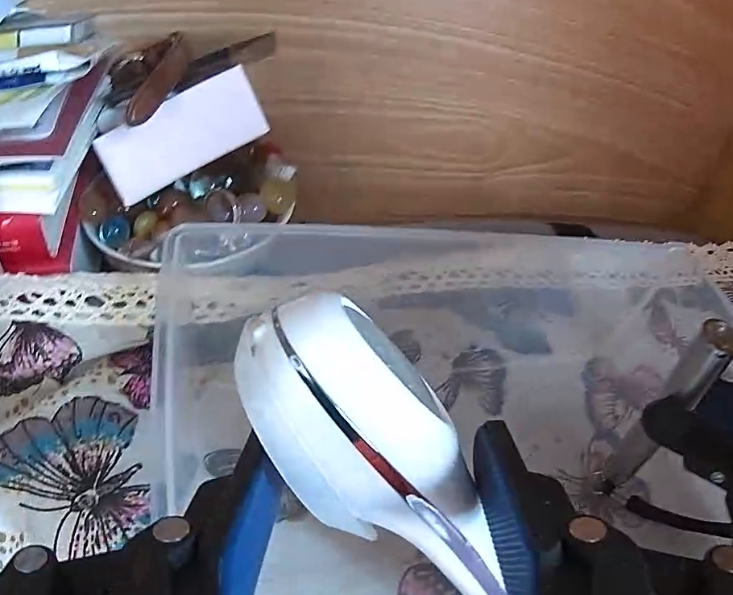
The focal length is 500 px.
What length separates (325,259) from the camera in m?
0.22

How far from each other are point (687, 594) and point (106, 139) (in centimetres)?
23.0

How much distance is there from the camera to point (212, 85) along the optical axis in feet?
0.60

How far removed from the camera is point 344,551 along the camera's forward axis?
0.531ft

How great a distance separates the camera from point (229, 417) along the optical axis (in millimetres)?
192

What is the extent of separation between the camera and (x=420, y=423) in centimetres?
9.3

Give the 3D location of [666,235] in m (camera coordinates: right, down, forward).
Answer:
(0.270, -0.058, 0.385)

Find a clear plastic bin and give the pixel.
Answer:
[190, 305]

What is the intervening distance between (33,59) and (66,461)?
14.5 centimetres

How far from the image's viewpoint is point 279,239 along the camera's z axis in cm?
18.3

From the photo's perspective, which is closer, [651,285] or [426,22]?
[426,22]

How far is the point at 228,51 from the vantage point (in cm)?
19.1

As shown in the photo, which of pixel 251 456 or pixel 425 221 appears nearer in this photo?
pixel 251 456

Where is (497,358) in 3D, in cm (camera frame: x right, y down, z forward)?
(6.7, 3.1, 24.7)

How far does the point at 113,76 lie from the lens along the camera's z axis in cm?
19.5

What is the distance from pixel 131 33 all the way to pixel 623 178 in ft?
1.26

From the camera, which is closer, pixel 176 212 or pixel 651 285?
pixel 176 212

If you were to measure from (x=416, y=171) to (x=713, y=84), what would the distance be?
28.0 cm
